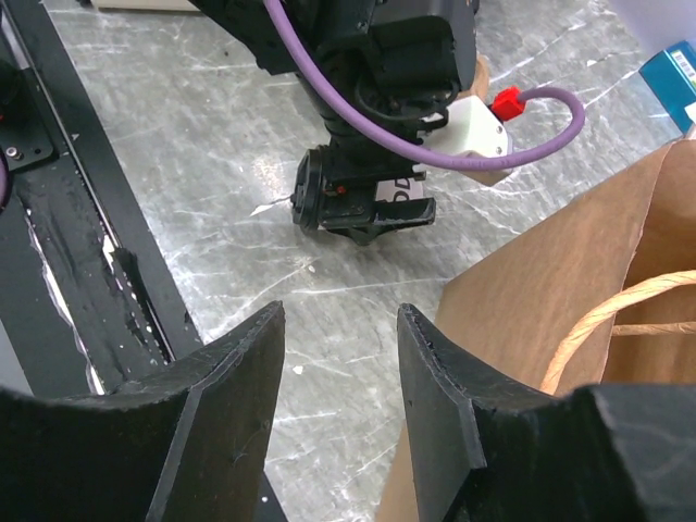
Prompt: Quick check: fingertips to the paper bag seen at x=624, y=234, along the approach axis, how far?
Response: 4.7 cm

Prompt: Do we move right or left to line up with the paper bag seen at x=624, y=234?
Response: Right

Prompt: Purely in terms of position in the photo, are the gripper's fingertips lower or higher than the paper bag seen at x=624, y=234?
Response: Lower

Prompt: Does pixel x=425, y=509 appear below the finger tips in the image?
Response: Yes

